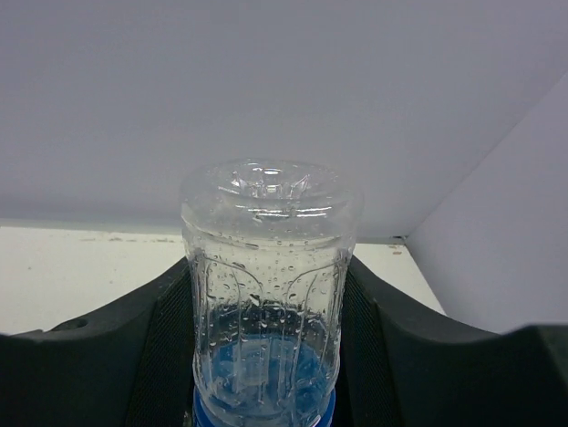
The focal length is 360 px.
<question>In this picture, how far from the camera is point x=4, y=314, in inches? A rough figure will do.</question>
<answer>Looking through the camera, point x=4, y=314 is about 17 inches away.</answer>
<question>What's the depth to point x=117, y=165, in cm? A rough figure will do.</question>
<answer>The distance from the camera to point x=117, y=165 is 54 centimetres.</answer>
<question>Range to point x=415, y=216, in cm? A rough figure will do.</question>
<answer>From the lens, point x=415, y=216 is about 90 centimetres away.</answer>
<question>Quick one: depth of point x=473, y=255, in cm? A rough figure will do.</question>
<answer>Point x=473, y=255 appears at a camera distance of 80 centimetres.</answer>
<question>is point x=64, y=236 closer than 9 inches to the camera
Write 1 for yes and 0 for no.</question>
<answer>0</answer>
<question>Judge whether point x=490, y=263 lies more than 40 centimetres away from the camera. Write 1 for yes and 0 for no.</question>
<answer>1</answer>
